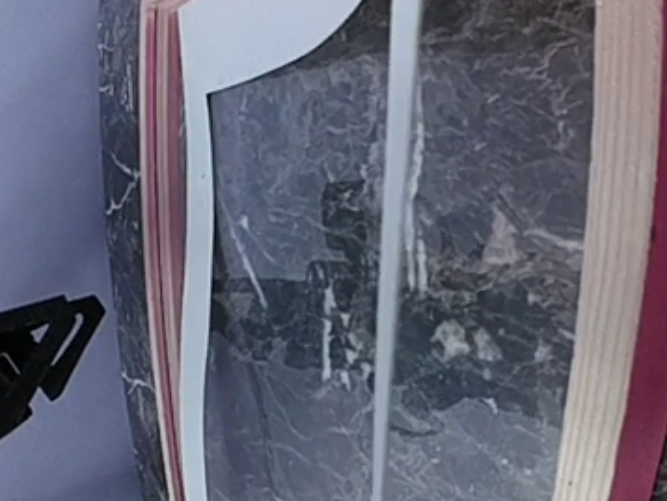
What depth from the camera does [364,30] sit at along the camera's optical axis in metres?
0.198

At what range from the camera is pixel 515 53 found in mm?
146

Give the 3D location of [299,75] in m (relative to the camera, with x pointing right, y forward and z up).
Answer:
(-0.014, 0.238, 0.067)

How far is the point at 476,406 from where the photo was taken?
0.563 ft

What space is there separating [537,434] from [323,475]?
0.129 meters

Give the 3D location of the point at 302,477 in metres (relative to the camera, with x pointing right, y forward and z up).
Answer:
(-0.015, 0.275, -0.102)

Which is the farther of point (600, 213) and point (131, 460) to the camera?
point (131, 460)

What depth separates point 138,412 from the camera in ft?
1.866

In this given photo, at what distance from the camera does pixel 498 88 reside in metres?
0.153

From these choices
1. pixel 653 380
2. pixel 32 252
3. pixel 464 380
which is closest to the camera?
pixel 653 380

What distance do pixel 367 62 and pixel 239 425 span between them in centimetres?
21.5

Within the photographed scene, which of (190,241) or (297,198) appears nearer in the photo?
(297,198)

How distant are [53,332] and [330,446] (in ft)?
0.568

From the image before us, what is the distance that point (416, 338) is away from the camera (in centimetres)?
19.2

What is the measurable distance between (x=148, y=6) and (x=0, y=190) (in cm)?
33.3

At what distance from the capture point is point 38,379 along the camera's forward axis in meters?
0.317

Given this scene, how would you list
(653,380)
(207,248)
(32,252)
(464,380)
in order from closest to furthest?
1. (653,380)
2. (464,380)
3. (207,248)
4. (32,252)

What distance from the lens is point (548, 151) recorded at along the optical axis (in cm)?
14.1

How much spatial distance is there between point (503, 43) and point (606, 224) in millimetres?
60

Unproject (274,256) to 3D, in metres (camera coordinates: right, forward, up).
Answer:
(-0.025, 0.272, -0.002)

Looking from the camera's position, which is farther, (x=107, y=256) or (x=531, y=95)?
(x=107, y=256)

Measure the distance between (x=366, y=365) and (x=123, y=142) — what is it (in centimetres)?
36.5

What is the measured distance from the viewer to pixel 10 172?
58.6 cm
